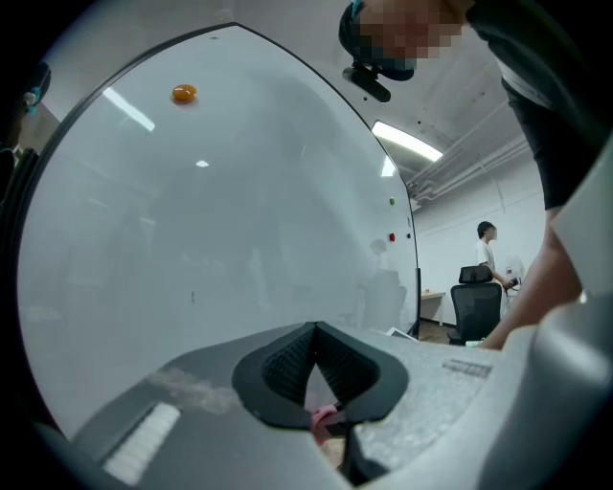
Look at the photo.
between the surface at [414, 217] and the surface at [337, 162] which is further from camera
Answer:
surface at [414, 217]
I need to know: is the surface at [266, 178] nearer the camera than the surface at [238, 297] is? Return a boolean.
Answer:
False
What is the depth value of the surface at [422, 208]? Measure in mm. Digits only.
Answer:
2993
Which has the larger distance to the camera, the surface at [396, 131] or the surface at [343, 219]?
Answer:
surface at [396, 131]
